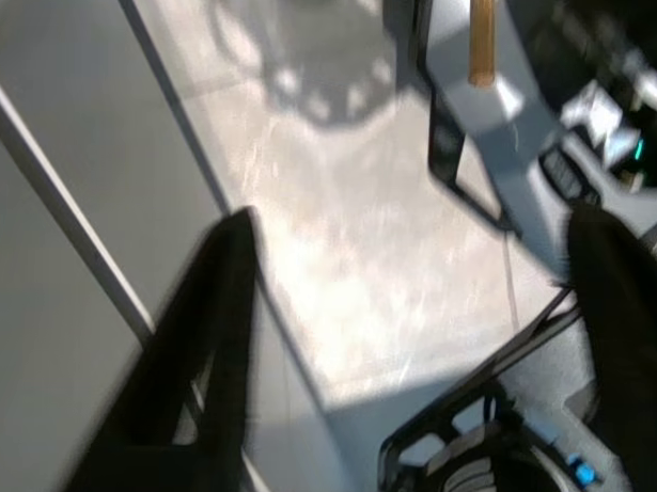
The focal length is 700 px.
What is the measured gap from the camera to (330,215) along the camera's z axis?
1.090 meters

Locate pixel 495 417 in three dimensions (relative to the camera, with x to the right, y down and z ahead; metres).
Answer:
(0.112, 0.116, 0.460)

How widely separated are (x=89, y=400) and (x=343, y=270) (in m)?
0.754

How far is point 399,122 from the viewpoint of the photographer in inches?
39.60

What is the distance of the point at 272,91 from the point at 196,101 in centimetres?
10.4

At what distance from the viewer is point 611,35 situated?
69.3 centimetres

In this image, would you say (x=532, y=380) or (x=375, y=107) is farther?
(x=375, y=107)

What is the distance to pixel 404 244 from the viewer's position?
44.99 inches

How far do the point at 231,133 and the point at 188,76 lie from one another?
0.099 meters

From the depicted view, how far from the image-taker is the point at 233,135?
98.7 centimetres

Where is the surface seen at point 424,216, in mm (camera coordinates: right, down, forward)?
(155, -48, 1110)

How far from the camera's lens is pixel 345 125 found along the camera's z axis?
39.45 inches

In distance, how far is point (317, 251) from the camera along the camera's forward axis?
3.714 feet

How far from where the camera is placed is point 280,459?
0.857 m

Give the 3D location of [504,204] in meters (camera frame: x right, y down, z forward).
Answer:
(0.195, -0.046, 0.761)

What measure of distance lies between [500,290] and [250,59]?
23.51 inches

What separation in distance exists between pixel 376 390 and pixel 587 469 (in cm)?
91.2

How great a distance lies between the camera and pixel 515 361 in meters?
0.444

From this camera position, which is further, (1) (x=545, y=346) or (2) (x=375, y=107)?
(2) (x=375, y=107)

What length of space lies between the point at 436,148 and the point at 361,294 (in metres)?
0.480
